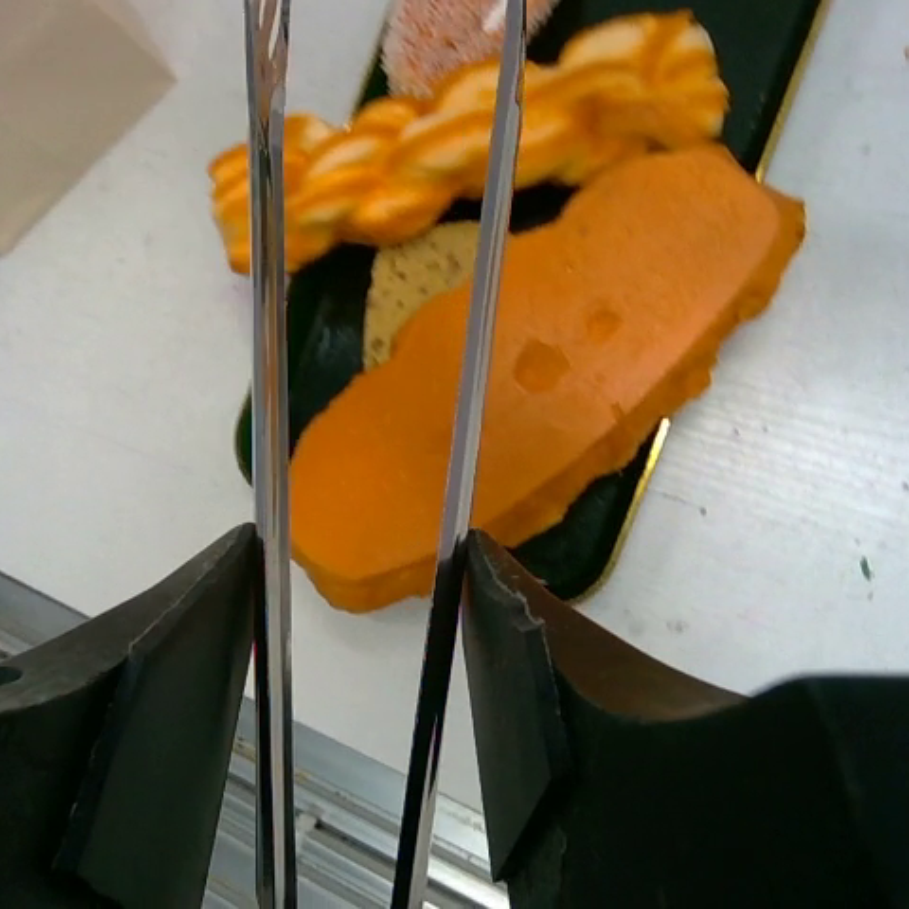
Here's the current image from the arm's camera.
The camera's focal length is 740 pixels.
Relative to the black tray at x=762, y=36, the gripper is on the left.
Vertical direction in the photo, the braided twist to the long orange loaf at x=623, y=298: down.
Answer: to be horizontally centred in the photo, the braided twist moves left.
